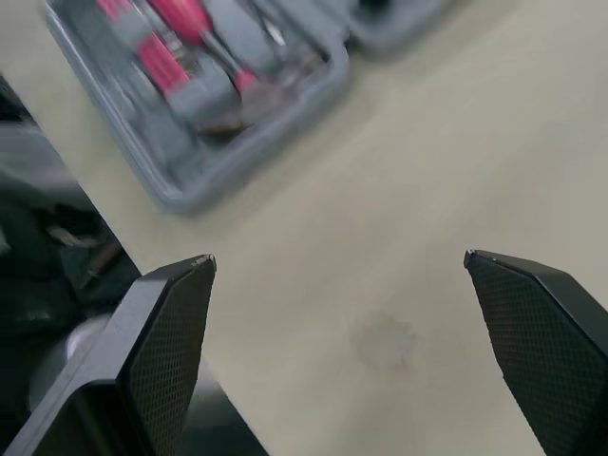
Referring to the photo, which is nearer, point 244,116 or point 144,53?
point 244,116

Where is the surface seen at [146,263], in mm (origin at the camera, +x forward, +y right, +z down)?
(195, -84, 18)

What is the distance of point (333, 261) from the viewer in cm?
17.1

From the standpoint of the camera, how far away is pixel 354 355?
0.158 metres

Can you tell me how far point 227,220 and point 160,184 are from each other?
1.53 inches

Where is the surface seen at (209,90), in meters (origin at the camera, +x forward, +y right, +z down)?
(0.202, -0.053, -0.075)

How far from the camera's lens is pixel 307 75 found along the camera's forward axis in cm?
19.2

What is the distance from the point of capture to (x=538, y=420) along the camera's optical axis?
0.074 meters

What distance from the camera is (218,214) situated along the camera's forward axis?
0.629 ft

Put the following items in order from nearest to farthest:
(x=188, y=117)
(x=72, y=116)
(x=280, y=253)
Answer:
(x=280, y=253)
(x=188, y=117)
(x=72, y=116)

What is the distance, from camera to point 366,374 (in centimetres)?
15.3

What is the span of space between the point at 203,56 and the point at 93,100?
68 millimetres

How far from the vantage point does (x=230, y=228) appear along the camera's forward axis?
0.188 metres

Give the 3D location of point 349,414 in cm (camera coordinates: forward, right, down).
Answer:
(15.0, 1.6, 7.4)

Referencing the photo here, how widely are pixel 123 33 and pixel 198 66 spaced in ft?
0.200

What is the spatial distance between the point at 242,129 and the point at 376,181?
73 mm

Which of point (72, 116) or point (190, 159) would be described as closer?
point (190, 159)

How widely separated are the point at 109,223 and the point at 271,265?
102 millimetres

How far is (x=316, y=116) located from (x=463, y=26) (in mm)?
84

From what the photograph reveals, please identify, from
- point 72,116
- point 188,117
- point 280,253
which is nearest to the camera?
point 280,253

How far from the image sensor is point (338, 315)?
0.538 ft

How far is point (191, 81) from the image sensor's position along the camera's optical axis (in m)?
0.207
